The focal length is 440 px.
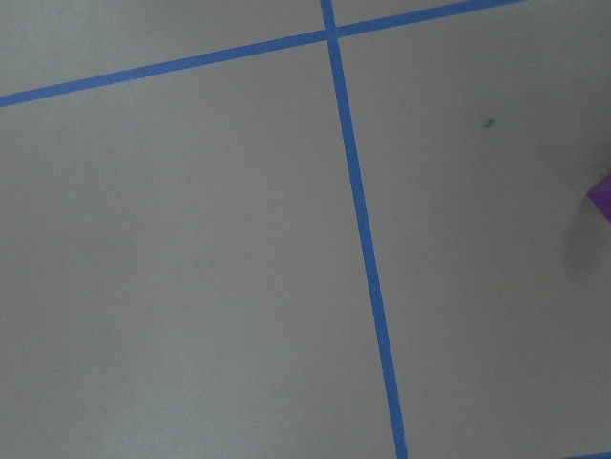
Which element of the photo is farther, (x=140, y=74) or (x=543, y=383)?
(x=140, y=74)

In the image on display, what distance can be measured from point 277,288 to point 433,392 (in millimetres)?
163

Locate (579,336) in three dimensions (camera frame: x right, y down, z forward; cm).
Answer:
(23.2, 8.8, 37.6)

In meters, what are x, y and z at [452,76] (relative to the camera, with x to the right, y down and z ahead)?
(0.128, -0.136, 0.386)

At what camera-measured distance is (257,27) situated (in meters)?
0.401

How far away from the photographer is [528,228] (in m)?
0.380

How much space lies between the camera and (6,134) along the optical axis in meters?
0.418

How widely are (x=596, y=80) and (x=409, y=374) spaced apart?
29.8cm

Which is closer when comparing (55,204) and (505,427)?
(505,427)

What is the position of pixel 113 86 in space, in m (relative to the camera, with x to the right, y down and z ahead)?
(-0.179, -0.135, 0.411)

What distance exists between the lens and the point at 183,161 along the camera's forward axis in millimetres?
404

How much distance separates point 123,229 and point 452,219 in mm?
295

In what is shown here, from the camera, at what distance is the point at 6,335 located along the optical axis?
416 millimetres

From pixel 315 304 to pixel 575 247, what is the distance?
227mm

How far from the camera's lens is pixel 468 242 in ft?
1.259

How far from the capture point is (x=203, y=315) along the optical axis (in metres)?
0.401

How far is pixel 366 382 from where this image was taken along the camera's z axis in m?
0.390

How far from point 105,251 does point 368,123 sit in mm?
266

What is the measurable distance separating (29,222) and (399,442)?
1.289 ft

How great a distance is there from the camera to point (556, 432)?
0.377 meters

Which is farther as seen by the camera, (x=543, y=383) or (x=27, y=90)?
(x=27, y=90)
